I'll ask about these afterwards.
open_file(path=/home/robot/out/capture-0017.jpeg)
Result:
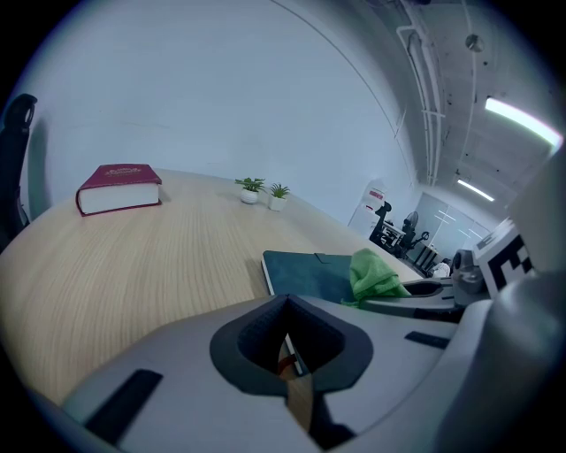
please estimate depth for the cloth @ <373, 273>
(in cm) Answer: About 13.4 centimeters
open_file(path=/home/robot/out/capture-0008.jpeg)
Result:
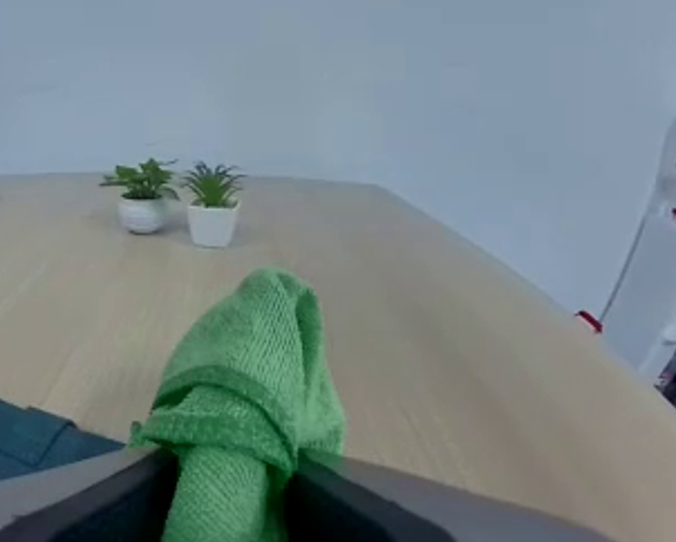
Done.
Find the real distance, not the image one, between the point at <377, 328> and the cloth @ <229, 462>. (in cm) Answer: About 20.8 centimeters
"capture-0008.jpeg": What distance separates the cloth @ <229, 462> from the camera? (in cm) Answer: About 7.0 centimeters
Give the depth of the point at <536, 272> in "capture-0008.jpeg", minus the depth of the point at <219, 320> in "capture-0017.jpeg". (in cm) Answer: 112.0 centimeters
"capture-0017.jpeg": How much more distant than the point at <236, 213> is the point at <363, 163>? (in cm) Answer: About 105.5 centimeters
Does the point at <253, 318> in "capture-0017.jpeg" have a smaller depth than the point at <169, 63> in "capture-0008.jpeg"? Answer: Yes
